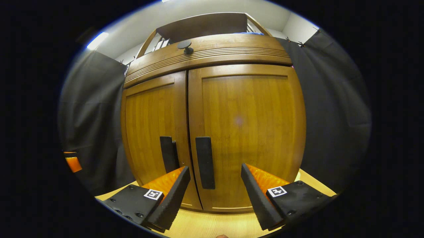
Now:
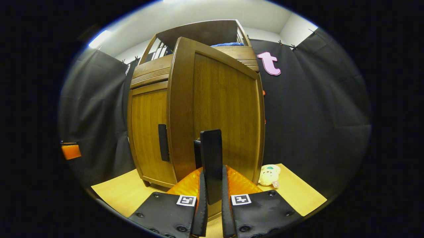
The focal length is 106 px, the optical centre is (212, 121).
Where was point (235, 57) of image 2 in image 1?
[260, 45]
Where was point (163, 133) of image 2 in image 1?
[168, 149]
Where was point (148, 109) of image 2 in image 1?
[146, 114]
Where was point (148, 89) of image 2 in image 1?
[146, 87]
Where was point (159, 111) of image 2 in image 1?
[161, 115]
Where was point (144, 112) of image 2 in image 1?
[141, 118]
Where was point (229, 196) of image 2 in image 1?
on the gripper
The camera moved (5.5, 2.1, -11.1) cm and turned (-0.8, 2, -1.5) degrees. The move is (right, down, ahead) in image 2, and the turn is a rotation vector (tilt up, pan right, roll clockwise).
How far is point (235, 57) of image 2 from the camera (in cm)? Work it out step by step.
In image 1: (260, 45)
Lens distortion: too large to triangulate
Estimated depth ≈ 32.1 cm
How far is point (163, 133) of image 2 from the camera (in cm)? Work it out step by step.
In image 1: (168, 149)
Lens distortion: too large to triangulate
Estimated depth ≈ 32.6 cm
